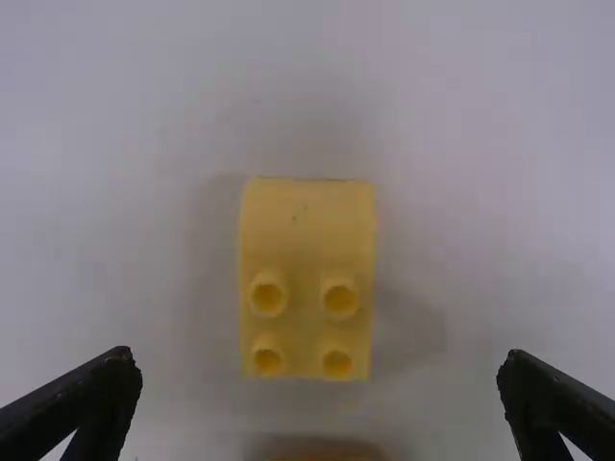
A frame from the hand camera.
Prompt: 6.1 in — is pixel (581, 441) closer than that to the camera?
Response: yes

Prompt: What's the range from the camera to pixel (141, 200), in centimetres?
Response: 10.2

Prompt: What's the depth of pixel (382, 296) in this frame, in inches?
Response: 4.3

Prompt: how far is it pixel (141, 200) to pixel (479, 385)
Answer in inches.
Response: 4.5

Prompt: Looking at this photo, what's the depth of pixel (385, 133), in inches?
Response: 3.8

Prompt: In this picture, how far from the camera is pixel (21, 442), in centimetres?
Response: 5.9

